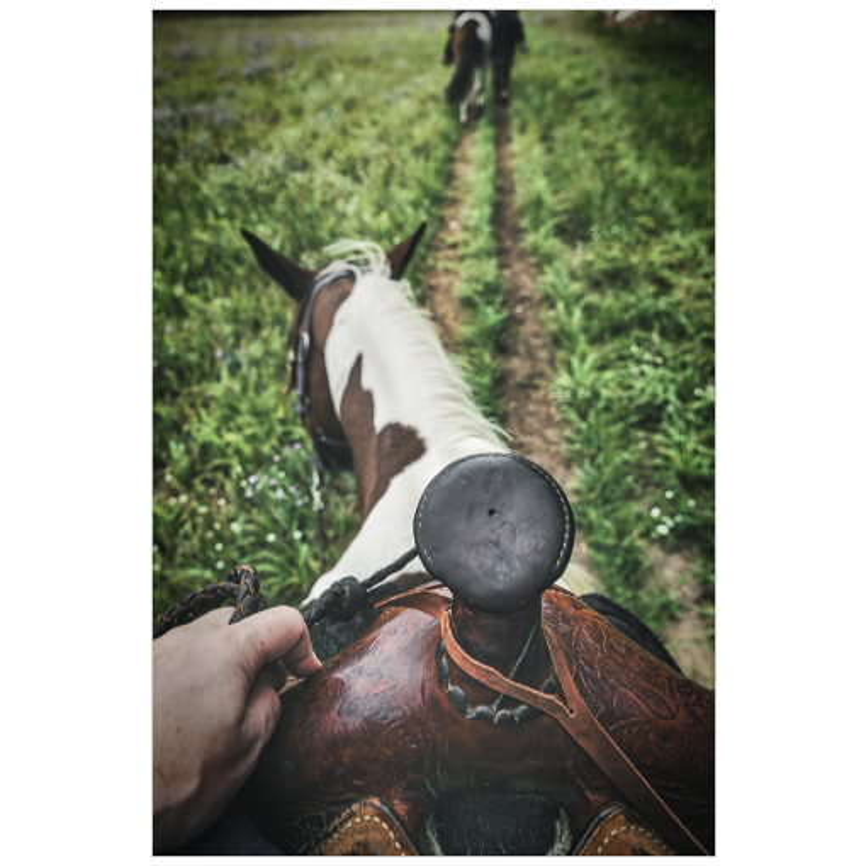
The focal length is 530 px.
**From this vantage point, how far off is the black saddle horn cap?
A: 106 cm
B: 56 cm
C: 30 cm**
C

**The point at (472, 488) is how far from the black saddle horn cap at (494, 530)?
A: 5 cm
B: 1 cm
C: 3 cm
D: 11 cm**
C

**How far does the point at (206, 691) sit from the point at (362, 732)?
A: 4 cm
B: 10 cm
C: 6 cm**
B

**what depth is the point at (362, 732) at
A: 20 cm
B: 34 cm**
B

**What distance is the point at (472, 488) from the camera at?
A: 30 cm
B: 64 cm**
A

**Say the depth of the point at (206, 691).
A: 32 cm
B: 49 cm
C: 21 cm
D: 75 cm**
A

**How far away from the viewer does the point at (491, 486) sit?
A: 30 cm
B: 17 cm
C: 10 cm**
A

